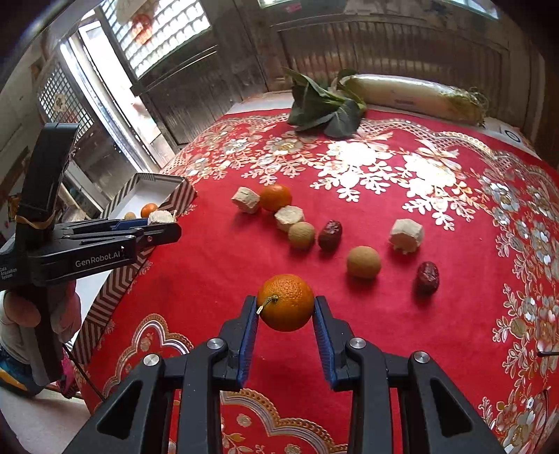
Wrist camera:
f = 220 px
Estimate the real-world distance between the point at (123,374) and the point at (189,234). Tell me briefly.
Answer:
Straight line: 20.0 centimeters.
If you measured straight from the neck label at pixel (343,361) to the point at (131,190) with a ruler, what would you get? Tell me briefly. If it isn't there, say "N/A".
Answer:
N/A
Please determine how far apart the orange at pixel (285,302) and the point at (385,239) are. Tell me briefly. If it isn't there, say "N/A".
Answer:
About 12.5 centimeters, straight-line.
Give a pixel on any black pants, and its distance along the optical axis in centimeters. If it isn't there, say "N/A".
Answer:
N/A
